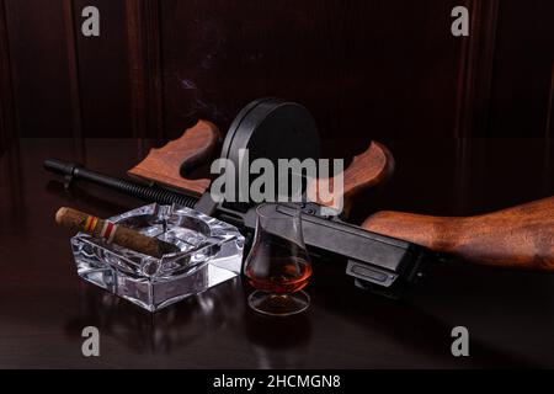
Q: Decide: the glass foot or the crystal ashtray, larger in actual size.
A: the crystal ashtray
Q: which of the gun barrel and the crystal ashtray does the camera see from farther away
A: the gun barrel
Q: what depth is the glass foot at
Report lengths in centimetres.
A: 127 centimetres
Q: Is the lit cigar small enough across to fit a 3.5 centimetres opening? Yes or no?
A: yes
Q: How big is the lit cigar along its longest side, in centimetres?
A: 13 centimetres
